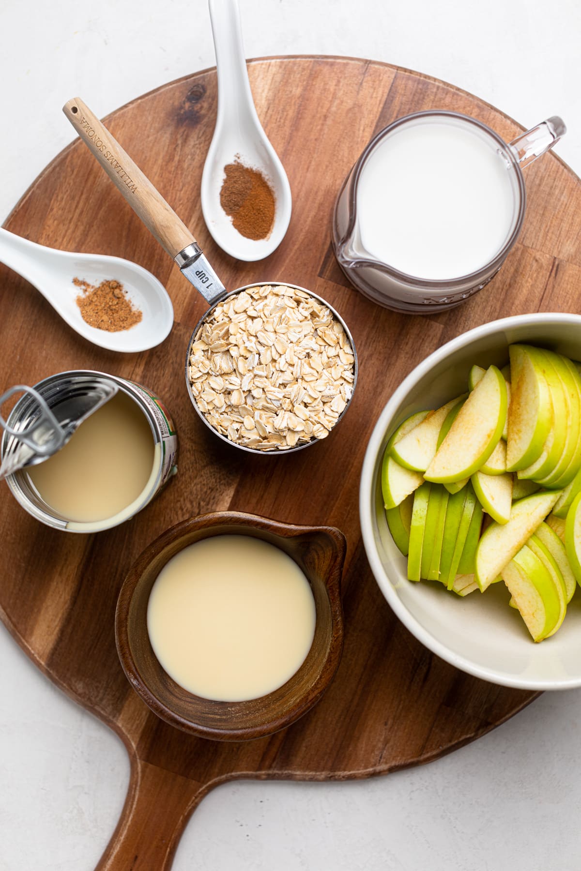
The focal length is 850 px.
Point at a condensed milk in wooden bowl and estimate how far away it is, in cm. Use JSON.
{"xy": [234, 623], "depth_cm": 43.4}
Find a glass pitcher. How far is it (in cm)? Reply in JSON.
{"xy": [402, 279], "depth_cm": 41.1}
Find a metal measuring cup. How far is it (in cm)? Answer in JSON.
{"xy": [175, 241], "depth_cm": 42.8}
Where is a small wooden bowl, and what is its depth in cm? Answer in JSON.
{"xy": [252, 712], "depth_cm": 41.6}
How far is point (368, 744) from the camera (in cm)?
45.3
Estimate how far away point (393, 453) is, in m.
0.41
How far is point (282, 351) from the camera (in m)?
0.42
